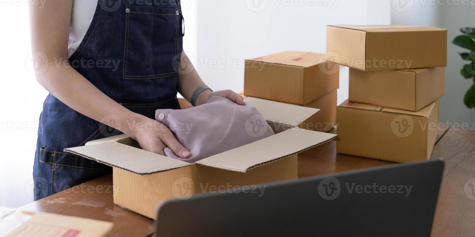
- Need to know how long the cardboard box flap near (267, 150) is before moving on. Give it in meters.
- Roughly 0.32 metres.
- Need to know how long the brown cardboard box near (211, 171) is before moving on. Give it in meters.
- Roughly 0.62 metres.
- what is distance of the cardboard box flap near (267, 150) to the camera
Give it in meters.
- Roughly 1.29 metres.
